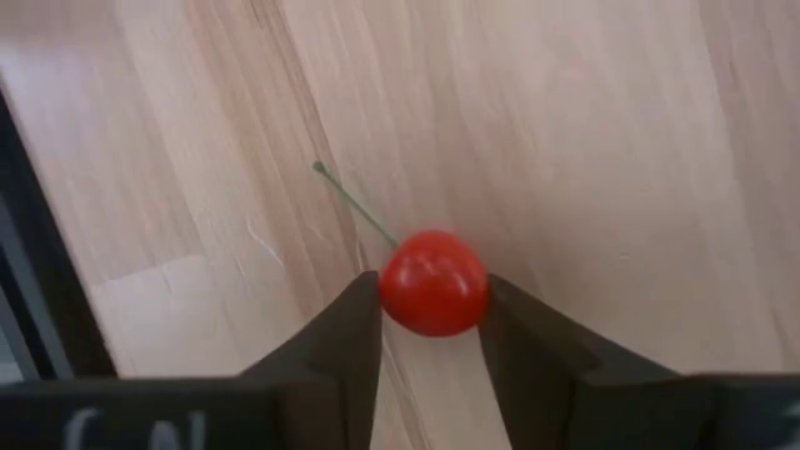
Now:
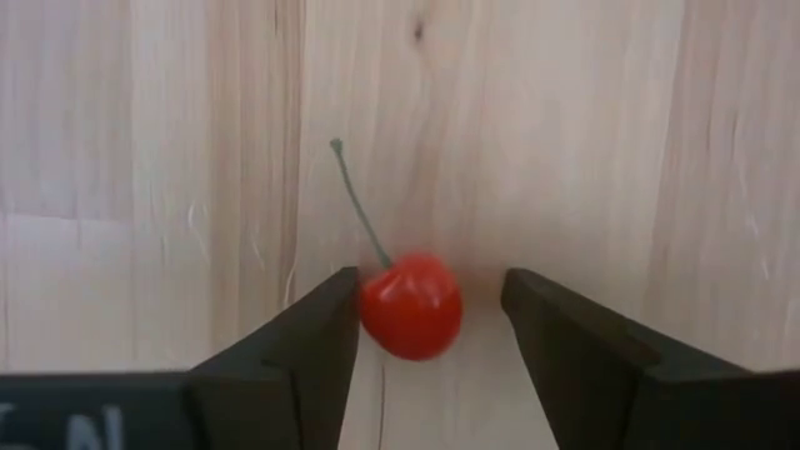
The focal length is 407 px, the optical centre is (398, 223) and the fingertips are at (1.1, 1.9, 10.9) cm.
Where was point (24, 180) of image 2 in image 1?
[106, 249]
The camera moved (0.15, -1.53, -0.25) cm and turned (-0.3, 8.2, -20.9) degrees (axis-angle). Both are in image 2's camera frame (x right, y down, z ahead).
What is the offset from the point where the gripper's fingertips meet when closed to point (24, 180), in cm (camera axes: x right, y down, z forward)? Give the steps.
In image 1: (106, 249)
Lens distortion: small
Corrected for the turn = (106, 249) rotated by (0.3, -8.2, 20.9) degrees = (20, 119)
Disparity in y = 119 - 180 = -61 px
Pixels from centre = 119 - 223 = -104 px
Depth = (focal length · move down - pixels from centre · move ahead) / disparity = (407 · (-1.53) - (-104) · (-0.25)) / (-61) = (-622.71 - 26) / (-61) = -648.71 / (-61) = 10.6 cm
Right of the camera ≈ -9.9 cm
Down from the camera ≈ -1.1 cm
Offset = (right, down, depth) - fingertips = (-9.9, -1.1, 10.6) - (1.1, 1.9, 10.9) = (-11.0, -3.0, -0.3) cm
Between the fingers? no
